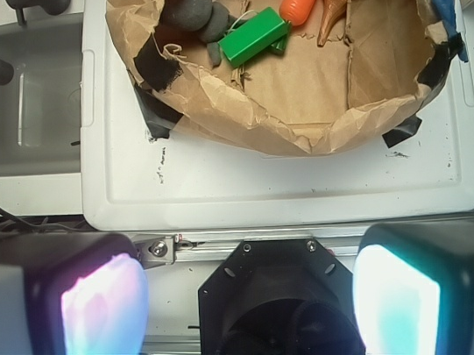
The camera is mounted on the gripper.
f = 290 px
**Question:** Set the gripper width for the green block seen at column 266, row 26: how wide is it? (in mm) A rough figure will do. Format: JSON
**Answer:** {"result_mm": 31}

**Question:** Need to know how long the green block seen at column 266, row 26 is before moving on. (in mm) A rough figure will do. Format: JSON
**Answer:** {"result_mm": 60}

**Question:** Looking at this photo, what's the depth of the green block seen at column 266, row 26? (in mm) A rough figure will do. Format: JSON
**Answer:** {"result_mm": 260}

